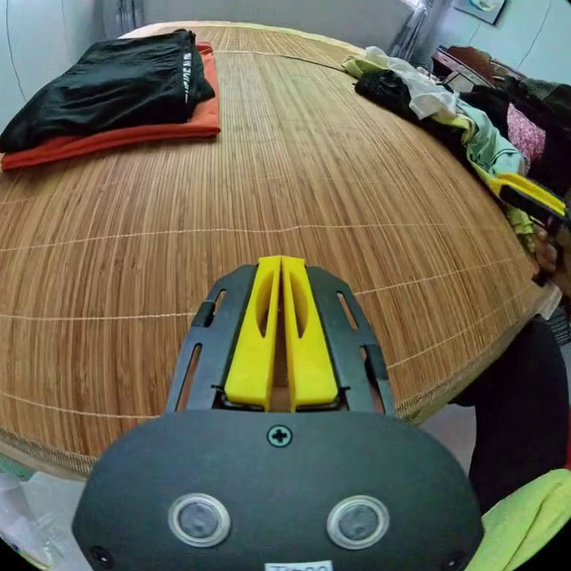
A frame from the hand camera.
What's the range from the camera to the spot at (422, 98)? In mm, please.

369 mm.

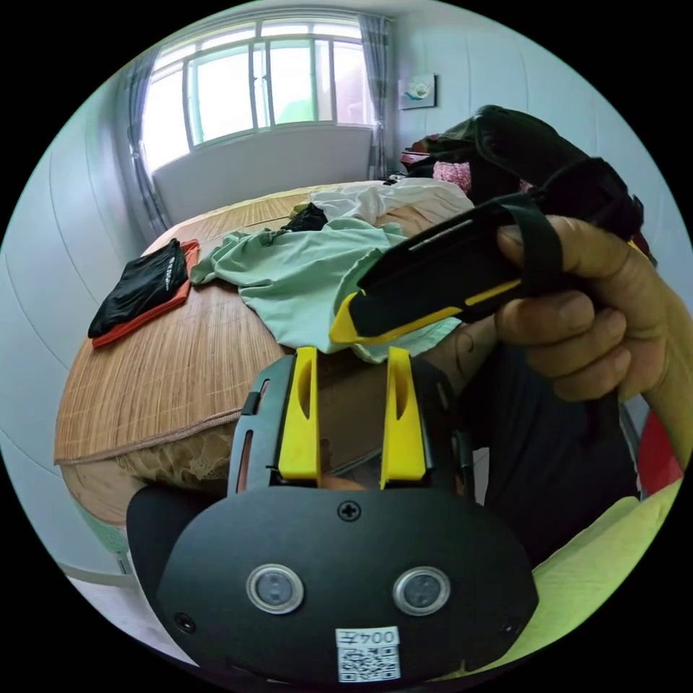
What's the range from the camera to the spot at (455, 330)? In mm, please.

310 mm.

